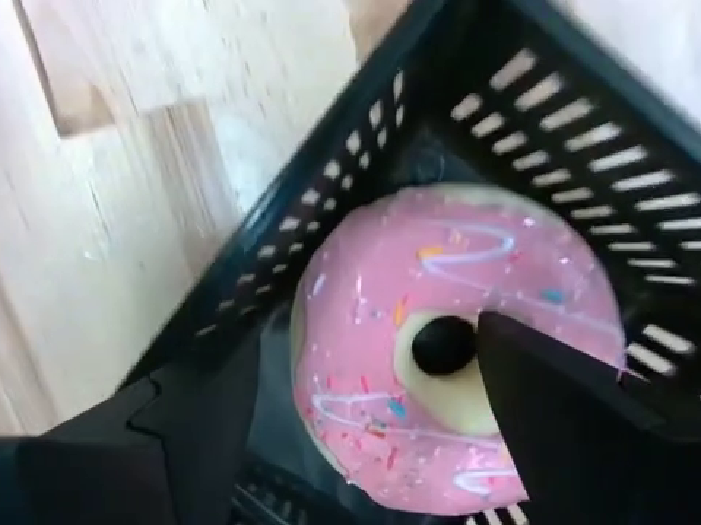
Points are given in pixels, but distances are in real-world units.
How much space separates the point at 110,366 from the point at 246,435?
71 millimetres

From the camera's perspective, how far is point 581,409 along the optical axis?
70 millimetres

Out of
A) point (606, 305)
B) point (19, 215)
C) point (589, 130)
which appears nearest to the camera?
point (589, 130)

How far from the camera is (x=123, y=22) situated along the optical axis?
12.7 centimetres

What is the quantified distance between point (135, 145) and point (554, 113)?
0.354 ft

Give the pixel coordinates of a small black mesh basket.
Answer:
[630,146]

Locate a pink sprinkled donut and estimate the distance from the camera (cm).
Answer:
(380, 285), 10.9 cm

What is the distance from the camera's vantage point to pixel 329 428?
0.11 meters

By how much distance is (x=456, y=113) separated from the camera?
0.389 ft

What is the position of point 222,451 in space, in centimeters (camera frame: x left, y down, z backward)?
(2.2, 3.2, -8.0)

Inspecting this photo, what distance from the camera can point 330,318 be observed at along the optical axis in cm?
11.1

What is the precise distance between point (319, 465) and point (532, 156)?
4.21 inches

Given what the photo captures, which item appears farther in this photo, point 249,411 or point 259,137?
point 259,137

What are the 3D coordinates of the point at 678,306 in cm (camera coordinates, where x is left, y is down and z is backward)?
(-8.3, 1.1, -12.2)

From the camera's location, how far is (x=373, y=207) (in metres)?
0.12

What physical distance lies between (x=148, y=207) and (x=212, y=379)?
0.08 m

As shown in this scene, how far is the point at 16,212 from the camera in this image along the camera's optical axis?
5.27 inches

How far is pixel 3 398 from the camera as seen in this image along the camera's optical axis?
14.2 centimetres

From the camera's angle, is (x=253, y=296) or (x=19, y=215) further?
(x=19, y=215)
